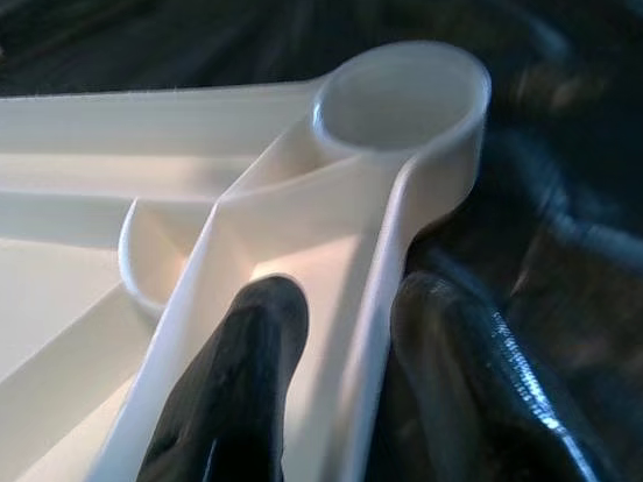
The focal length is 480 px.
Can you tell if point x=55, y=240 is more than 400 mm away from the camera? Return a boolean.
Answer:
False
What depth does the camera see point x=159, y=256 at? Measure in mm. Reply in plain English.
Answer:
It's roughly 153 mm from the lens.
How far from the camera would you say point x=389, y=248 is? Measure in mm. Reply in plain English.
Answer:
Somewhere near 117 mm.
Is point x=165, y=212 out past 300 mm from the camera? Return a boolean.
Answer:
False
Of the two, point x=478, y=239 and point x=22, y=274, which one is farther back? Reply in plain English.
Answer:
point x=22, y=274
